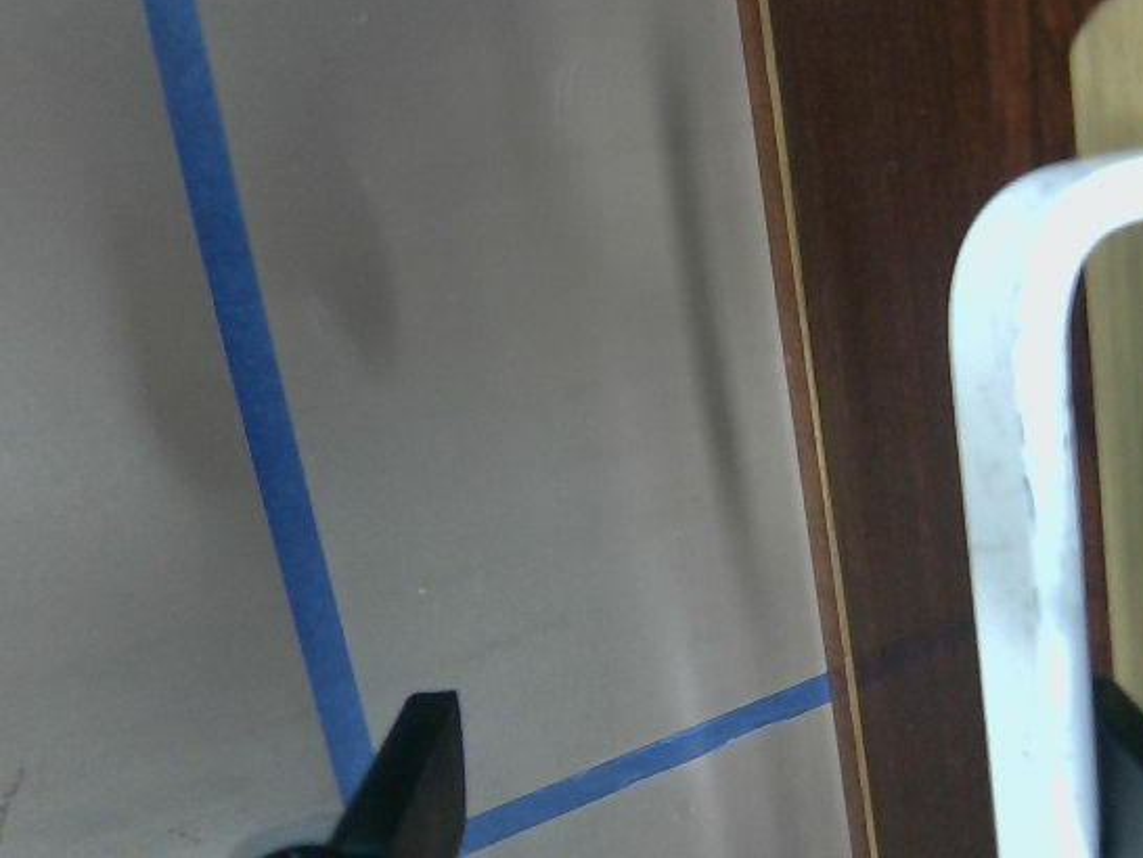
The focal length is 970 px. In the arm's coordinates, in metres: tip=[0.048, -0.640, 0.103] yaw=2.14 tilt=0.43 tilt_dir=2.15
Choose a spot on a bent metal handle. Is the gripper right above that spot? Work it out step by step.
Bent metal handle: pixel (1026, 250)
Spot straight below the gripper: (559, 541)
Error right in the image ≈ 0.019 m
Error up in the image ≈ 0.074 m
Image right, in the arm's axes = (cos(yaw), sin(yaw)) = (cos(2.14), sin(2.14)) = (-0.539, 0.842)
Image up, in the arm's axes = (-sin(yaw), cos(yaw)) = (-0.842, -0.539)
Move = error right · image right + error up · image up = 0.019 · (-0.539, 0.842) + 0.074 · (-0.842, -0.539) = (-0.073, -0.024) m
New position = tip + move = (0.048, -0.640) + (-0.073, -0.024) = (-0.025, -0.664) m
Length of the move = √((-0.073)² + (-0.024)²) = 0.077 m
Lined up (within 0.02 m)? 0.077 ≥ 0.02, so no
